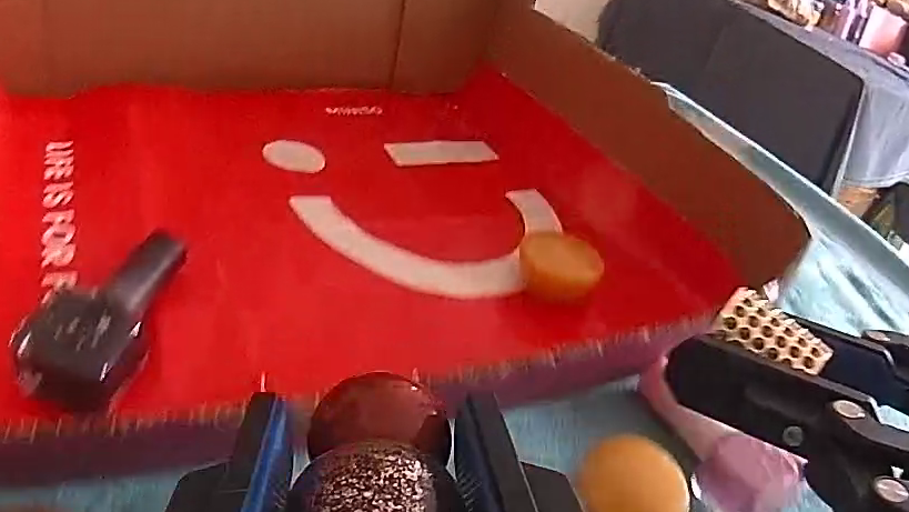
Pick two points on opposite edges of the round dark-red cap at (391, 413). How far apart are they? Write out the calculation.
Actual span ≈ 2.2 cm
Edges: (311, 415), (442, 412)
Span in pixels = sqrt((442 - 311)^2 + (415 - 412)^2) = 131 px
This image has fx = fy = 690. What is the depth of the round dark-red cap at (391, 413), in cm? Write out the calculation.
Distance from the camera = focal length * actual span / span in pixels = 690 * 2.2 / 131 = 11.6 cm
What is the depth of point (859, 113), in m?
0.888
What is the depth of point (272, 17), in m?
0.376
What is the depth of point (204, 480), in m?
0.096
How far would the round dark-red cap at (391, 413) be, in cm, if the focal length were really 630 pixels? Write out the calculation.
Distance from the camera = focal length * actual span / span in pixels = 630 * 2.2 / 131 = 10.6 cm
